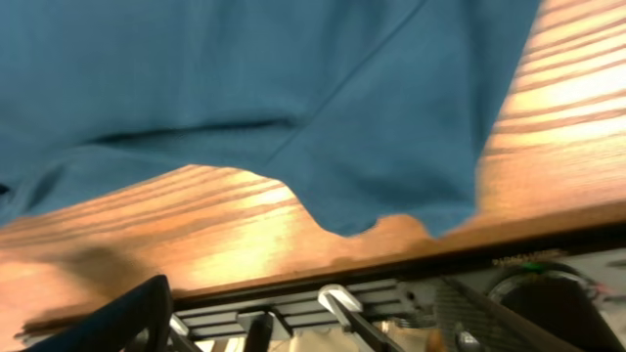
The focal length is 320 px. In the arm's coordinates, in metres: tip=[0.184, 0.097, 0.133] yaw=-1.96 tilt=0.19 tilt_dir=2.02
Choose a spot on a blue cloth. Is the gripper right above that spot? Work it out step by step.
Blue cloth: pixel (335, 96)
Where the gripper would land: (336, 120)
Gap right in the image ≈ -0.001 m
Gap up in the image ≈ 0.016 m
Image right, in the arm's axes = (cos(yaw), sin(yaw)) = (cos(-1.96), sin(-1.96)) = (-0.379, -0.925)
Image up, in the arm's axes = (-sin(yaw), cos(yaw)) = (0.925, -0.379)
Move = gap right * image right + gap up * image up = -0.001 * (-0.379, -0.925) + 0.016 * (0.925, -0.379) = (0.015, -0.005) m
Goal = tip + move = (0.184, 0.097) + (0.015, -0.005) = (0.199, 0.092) m
Length of the move = sqrt(0.015^2 + (-0.005)^2) = 0.016 m
Lined up (within 0.02 m)? 0.016 < 0.02, so yes
